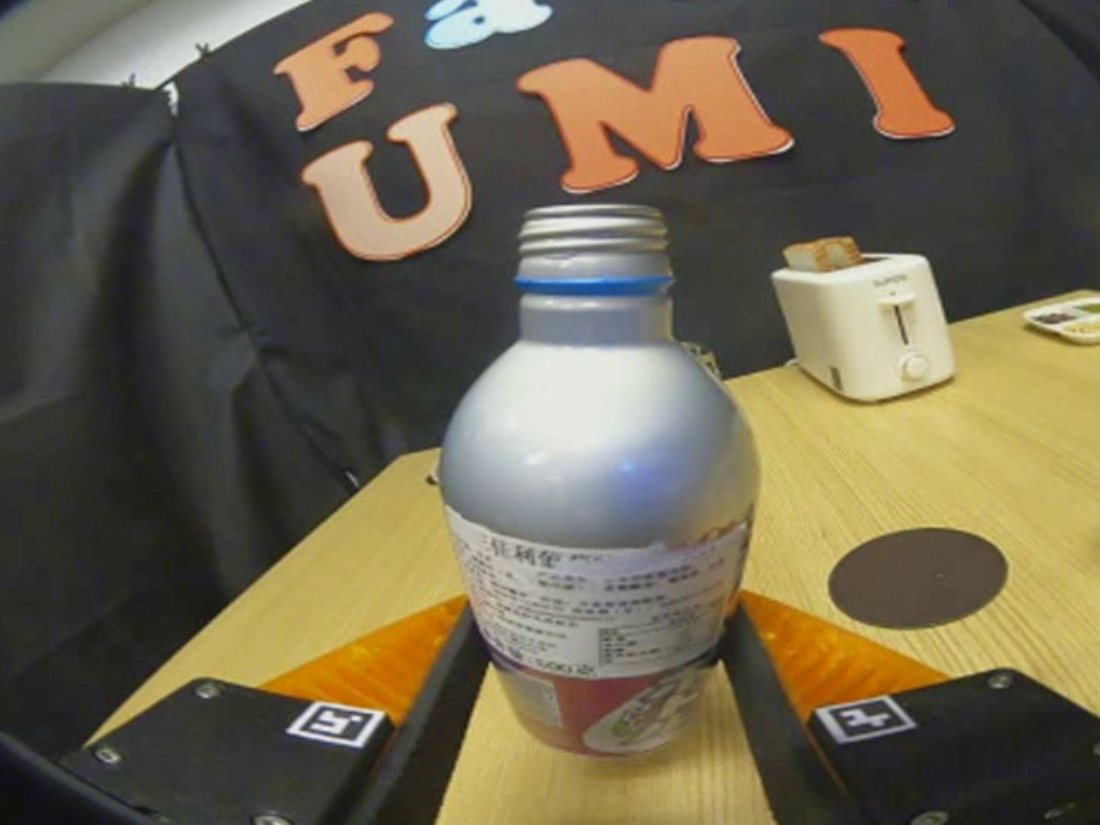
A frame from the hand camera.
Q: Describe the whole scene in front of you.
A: My gripper's two jaws are around a silver bottle with a printed label and no cap, above a light wood-grain table. A white toaster with bread in it, a round dark disc and part of a divided dish of food are also on the table. Behind it hangs a black cloth decorated with large letters, mostly orange.
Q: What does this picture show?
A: It shows a gripper holding an open silver bottle over a wooden table, with a toaster and a black lettered backdrop behind it.
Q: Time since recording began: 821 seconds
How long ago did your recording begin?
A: My recording began 821 seconds ago.
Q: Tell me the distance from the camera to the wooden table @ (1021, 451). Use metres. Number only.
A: 0.295
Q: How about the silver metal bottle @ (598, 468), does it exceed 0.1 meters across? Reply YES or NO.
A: NO
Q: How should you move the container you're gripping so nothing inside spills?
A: Keep it upright and move slowly.
